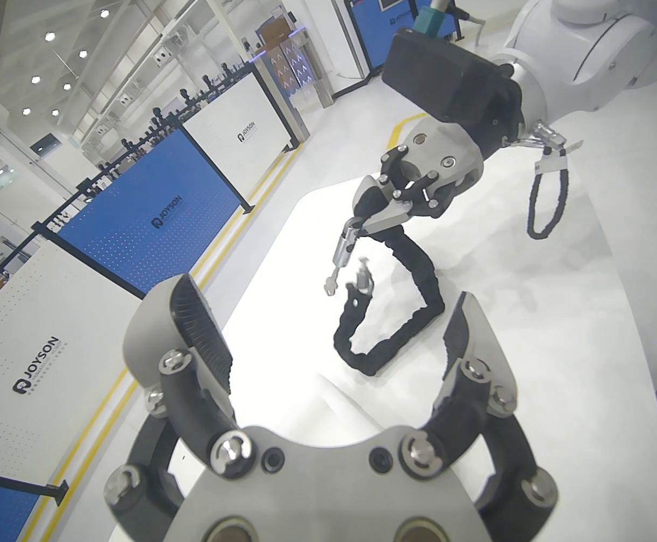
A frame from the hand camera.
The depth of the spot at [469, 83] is 0.14 meters.
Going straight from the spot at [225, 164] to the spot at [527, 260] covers 3.13 meters.
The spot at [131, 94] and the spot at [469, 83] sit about 5.74 meters from each other.
